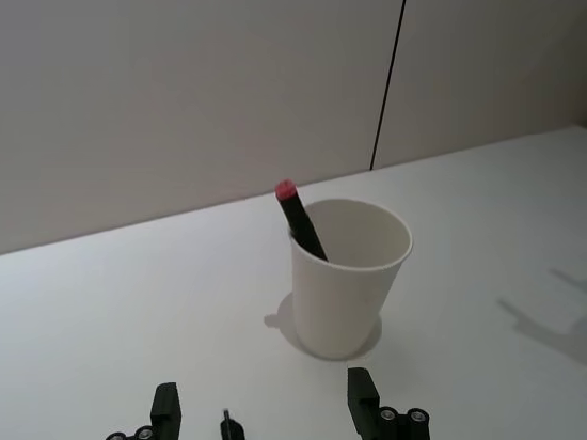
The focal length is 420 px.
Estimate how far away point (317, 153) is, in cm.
60.3
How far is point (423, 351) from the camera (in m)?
0.394
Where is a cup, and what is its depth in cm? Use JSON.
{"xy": [338, 292], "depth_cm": 32.2}
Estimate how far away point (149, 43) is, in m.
0.433
